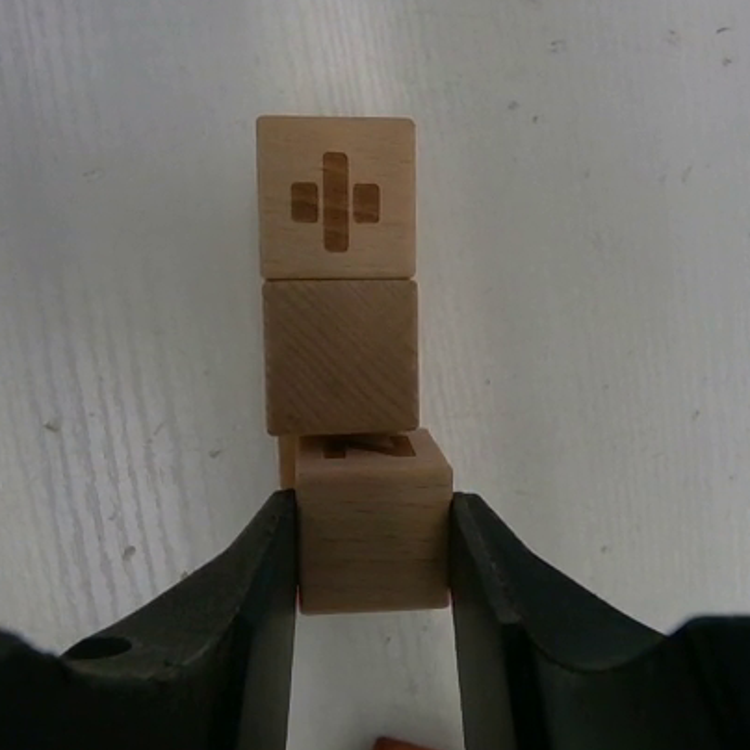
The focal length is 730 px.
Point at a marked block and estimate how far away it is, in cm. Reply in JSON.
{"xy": [333, 173], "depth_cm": 13.5}
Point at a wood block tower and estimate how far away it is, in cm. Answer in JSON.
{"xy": [366, 474], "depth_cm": 13.3}
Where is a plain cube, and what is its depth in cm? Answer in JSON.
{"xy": [342, 336], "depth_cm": 13.9}
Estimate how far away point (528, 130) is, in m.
0.179
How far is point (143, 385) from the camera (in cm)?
17.6
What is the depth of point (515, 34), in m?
0.176
